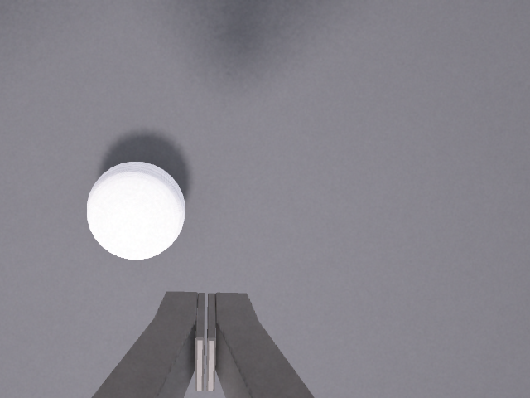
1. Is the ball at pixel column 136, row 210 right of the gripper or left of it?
left
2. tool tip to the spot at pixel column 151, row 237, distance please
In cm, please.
12.3 cm
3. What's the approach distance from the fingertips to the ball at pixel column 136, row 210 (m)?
0.116 m
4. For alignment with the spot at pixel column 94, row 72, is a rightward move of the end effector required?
no
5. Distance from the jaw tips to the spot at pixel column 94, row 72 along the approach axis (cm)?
17.1 cm
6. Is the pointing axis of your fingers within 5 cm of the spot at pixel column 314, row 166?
no
